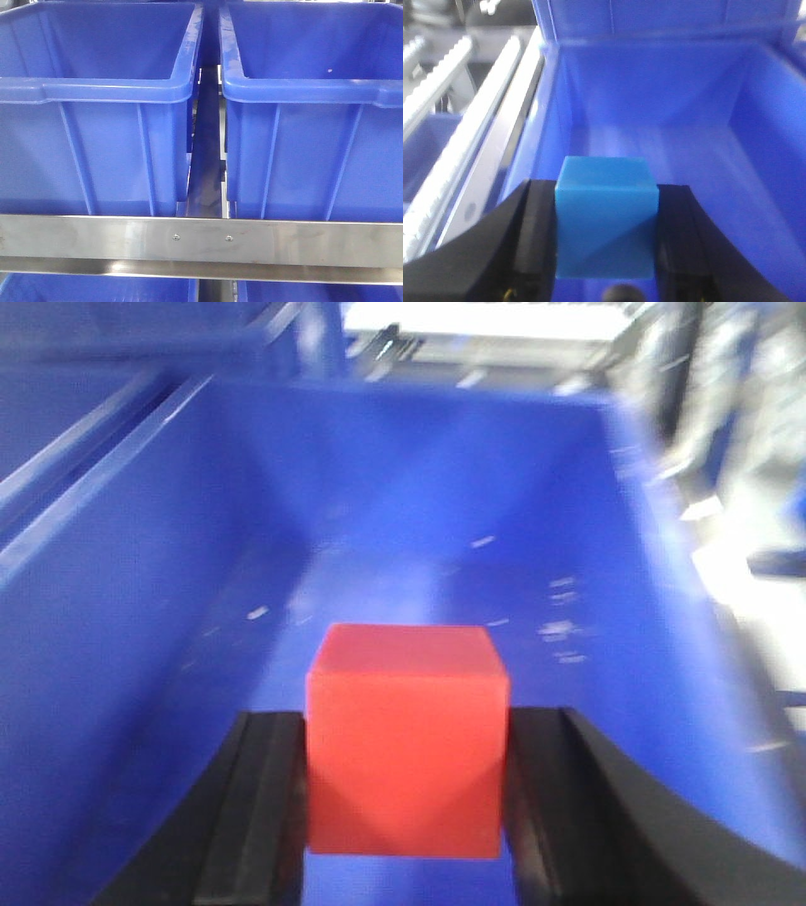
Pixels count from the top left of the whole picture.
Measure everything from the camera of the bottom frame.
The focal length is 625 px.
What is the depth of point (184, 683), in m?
0.467
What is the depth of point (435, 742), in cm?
10.7
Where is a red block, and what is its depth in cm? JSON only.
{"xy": [407, 742], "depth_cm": 10.7}
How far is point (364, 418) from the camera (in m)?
0.508
